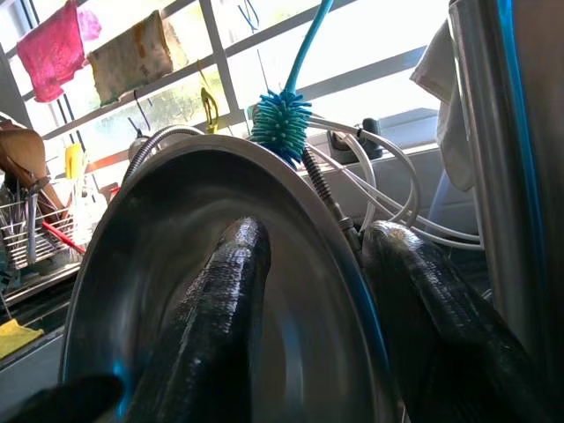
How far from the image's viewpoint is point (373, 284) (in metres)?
0.09

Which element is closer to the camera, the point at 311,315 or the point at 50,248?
the point at 311,315

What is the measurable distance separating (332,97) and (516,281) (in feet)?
1.35

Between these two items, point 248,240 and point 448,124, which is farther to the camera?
point 448,124

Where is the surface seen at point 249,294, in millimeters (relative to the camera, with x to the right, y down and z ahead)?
(-6, 17, 66)

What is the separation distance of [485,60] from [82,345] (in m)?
0.27

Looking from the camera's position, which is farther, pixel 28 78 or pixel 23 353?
pixel 28 78

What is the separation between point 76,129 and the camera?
0.83 metres

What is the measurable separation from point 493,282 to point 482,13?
14.8 cm

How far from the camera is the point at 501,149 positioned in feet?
0.57

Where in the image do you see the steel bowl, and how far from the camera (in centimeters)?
(159, 248), 20.6 centimeters

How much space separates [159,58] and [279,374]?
663mm

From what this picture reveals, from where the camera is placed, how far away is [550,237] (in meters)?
0.17

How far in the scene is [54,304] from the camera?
697mm

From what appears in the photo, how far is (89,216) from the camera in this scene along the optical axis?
833 millimetres

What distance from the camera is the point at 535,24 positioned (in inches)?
5.99

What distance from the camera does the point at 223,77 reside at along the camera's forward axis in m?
0.61

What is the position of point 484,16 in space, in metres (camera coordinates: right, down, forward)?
(0.097, -0.089, 0.164)
